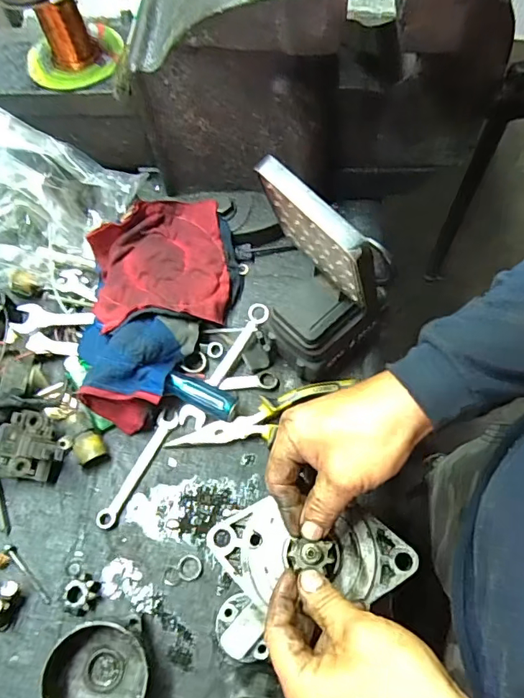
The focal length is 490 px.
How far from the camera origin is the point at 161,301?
1.634ft

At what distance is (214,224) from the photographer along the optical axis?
0.558 metres

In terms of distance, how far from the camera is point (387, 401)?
321 mm

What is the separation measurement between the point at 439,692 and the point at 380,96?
0.479 meters

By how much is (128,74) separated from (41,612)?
0.483 metres

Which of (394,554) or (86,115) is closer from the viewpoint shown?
(394,554)

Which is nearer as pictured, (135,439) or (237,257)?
(135,439)

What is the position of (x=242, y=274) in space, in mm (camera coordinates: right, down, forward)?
(-22, -85, 575)

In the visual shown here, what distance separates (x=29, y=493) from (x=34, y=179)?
317 mm

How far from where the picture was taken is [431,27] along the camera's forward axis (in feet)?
1.224

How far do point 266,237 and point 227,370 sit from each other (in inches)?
6.51

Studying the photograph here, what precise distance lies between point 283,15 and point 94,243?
0.280 m

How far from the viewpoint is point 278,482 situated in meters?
0.350

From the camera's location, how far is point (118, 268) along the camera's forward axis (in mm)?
537

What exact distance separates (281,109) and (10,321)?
348 millimetres

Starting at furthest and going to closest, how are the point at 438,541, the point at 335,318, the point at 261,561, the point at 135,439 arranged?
the point at 438,541 → the point at 135,439 → the point at 335,318 → the point at 261,561

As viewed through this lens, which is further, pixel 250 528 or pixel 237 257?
pixel 237 257

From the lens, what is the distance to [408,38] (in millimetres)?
382

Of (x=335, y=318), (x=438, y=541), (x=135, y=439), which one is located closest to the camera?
(x=335, y=318)

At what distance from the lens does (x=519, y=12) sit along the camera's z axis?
1.894 meters

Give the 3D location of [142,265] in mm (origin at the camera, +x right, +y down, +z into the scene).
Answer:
(-128, -89, 531)

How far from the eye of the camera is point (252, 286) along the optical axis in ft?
1.858

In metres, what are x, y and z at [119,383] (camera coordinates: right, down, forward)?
(-0.134, 0.033, 0.464)
